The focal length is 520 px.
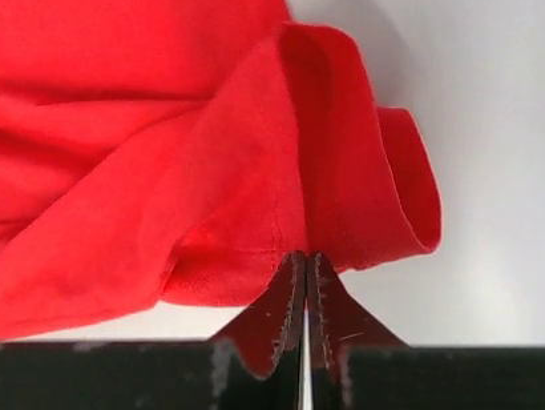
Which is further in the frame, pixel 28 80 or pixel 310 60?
pixel 28 80

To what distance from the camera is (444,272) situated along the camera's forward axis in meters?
0.199

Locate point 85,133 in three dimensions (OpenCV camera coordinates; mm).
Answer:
(-90, -35, 258)

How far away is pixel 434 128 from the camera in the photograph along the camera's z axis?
18.1cm

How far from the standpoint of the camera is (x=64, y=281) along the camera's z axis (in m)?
0.278

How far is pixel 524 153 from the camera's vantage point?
0.560ft

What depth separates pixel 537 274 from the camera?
18.3cm

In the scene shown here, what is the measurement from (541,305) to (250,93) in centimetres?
13.5

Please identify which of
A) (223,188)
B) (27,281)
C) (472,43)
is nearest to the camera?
(472,43)

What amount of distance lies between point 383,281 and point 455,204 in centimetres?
4.5

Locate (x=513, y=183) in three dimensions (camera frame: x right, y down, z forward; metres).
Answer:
(0.084, -0.008, 0.176)

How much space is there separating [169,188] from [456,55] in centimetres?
13.3

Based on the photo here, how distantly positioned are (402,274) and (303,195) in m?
0.054

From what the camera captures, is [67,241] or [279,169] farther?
[67,241]

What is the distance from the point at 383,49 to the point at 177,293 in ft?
0.471

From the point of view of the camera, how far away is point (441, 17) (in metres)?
0.168

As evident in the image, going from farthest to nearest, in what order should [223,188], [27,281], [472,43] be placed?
[27,281]
[223,188]
[472,43]

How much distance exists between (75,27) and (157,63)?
0.044m

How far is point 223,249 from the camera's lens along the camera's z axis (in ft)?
0.742

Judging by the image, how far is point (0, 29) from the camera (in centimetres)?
25.8

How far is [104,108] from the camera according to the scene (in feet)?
0.817

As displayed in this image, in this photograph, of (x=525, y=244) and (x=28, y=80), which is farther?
(x=28, y=80)

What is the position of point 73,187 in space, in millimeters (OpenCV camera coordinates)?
(-98, -9, 264)
